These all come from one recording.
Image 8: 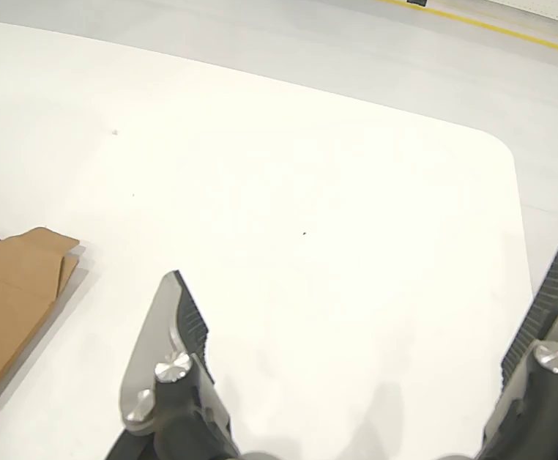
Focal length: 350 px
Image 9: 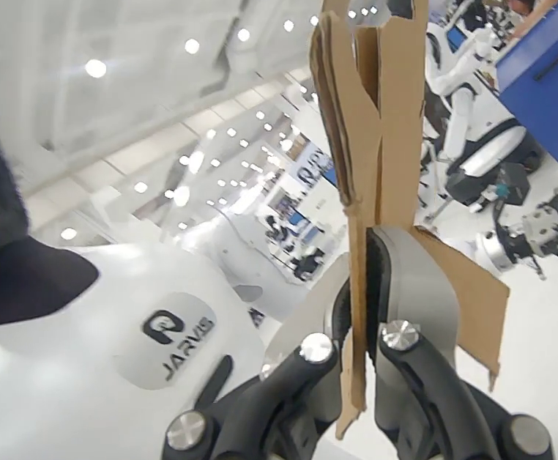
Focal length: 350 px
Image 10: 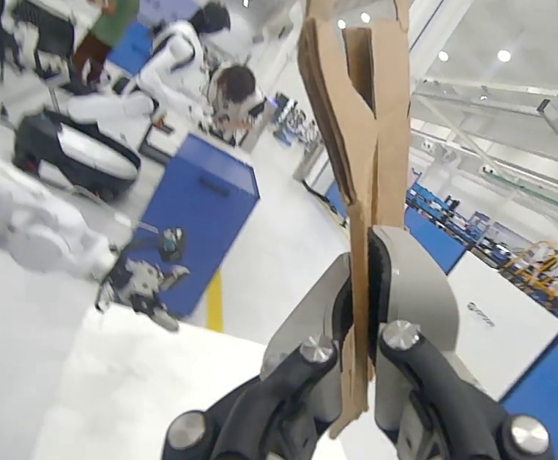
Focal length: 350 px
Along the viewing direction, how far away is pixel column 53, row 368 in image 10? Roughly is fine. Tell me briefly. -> That's 5 ft.
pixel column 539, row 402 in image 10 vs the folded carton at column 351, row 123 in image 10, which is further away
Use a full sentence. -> Pixel column 539, row 402 in image 10 is the more distant one.
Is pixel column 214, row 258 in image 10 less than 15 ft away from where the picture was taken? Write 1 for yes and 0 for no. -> 1
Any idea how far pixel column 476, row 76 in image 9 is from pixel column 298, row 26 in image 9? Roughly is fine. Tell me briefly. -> Best guess: 18 ft.
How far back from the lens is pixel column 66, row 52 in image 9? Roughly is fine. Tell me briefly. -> Depth: 14 ft.
